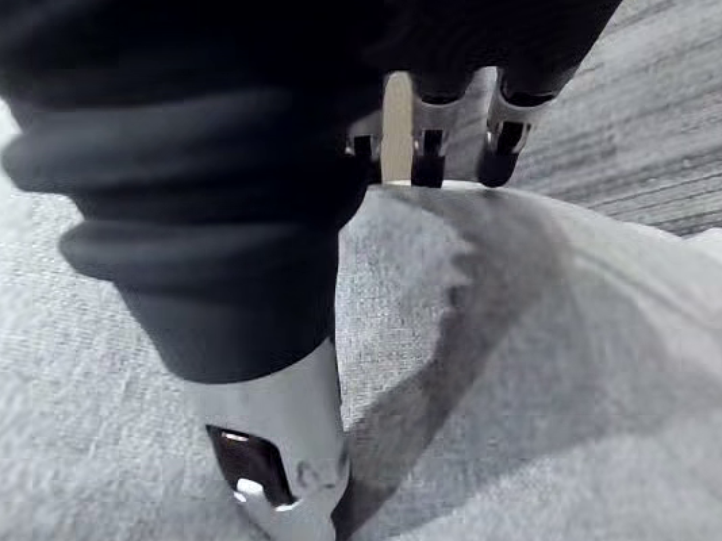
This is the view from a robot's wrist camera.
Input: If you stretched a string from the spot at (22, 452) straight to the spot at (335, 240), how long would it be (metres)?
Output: About 0.067m.
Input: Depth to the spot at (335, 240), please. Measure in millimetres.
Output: About 61mm.
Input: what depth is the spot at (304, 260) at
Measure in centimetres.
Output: About 5.7cm.
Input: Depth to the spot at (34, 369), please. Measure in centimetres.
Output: About 8.0cm.
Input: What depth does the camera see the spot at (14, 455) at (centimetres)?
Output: About 7.0cm.
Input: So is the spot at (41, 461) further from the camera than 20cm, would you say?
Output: No.
